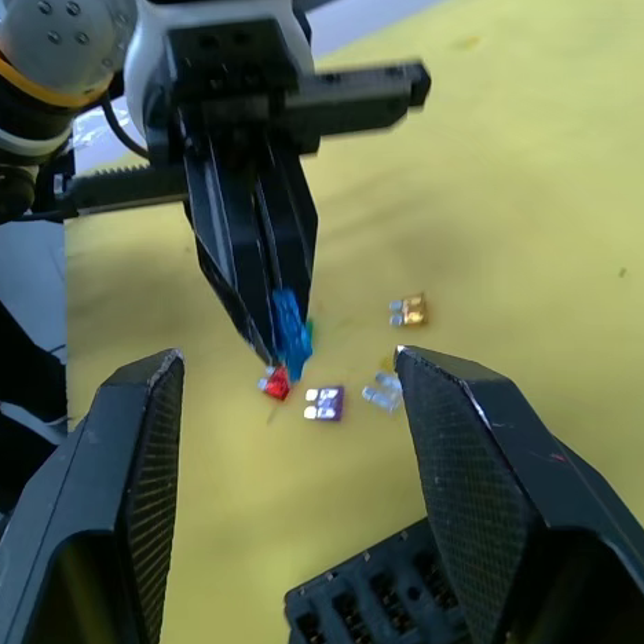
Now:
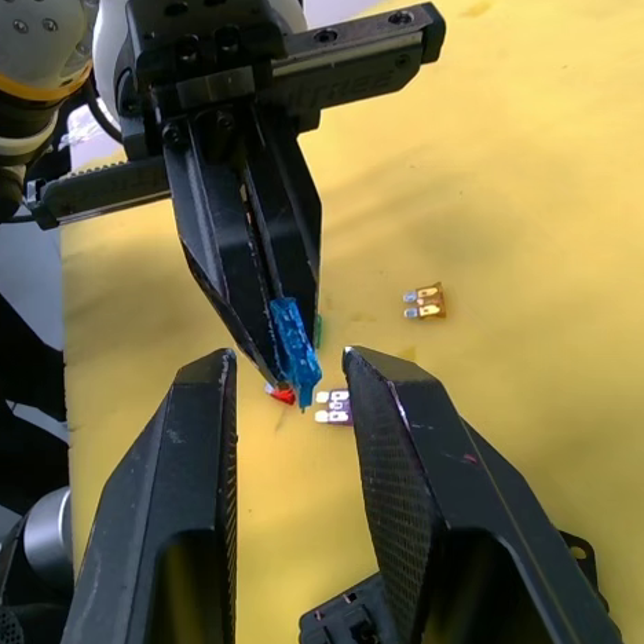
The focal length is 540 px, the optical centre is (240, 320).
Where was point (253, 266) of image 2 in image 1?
[259, 261]
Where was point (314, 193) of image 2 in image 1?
[312, 207]
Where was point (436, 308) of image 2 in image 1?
[420, 316]
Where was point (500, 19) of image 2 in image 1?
[486, 52]
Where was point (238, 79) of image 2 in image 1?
[255, 106]
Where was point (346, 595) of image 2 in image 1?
[329, 572]
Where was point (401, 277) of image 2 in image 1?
[387, 286]
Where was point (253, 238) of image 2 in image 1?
[260, 239]
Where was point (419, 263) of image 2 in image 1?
[404, 273]
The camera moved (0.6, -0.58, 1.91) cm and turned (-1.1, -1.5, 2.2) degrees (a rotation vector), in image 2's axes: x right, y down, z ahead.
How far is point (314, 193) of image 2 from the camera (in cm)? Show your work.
In image 1: (312, 207)
Lens distortion: small
Without the rotation = (312, 207) rotated by (1.1, 1.5, -2.2) degrees = (322, 193)
Shift in x = 322 - 314 = 8 px, too small to triangulate
Depth ~ 13.6 cm
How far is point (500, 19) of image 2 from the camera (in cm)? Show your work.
In image 1: (486, 52)
Lens distortion: too large to triangulate
Depth ~ 35.7 cm
